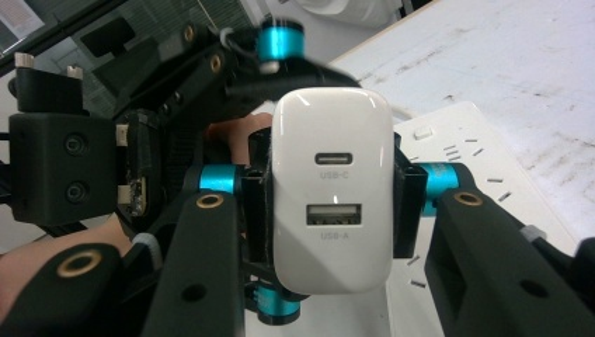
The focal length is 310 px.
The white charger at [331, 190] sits 8.9 cm from the camera.
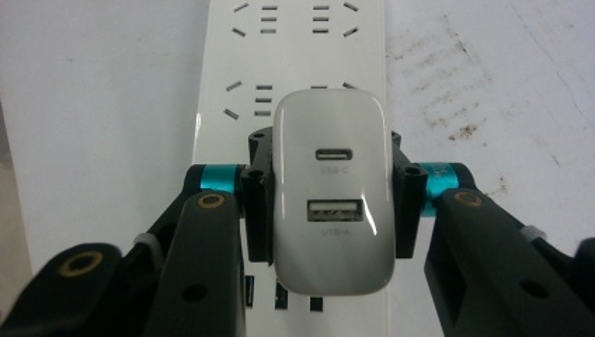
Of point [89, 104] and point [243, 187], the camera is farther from point [89, 104].
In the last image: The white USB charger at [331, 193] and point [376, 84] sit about 7.1 cm from each other.
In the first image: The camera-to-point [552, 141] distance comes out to 21.1 cm.
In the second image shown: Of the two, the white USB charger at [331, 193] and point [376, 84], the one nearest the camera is the white USB charger at [331, 193].
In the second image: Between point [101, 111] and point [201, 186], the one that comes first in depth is point [201, 186].
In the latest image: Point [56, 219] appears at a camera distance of 16.4 cm.
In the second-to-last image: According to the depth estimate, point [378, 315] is 17.6 cm from the camera.
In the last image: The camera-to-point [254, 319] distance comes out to 12.0 cm.
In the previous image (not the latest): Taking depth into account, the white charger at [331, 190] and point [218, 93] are 5.7 cm apart.
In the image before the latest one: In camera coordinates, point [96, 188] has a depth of 13.2 cm.
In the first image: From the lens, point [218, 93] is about 11.2 cm away.
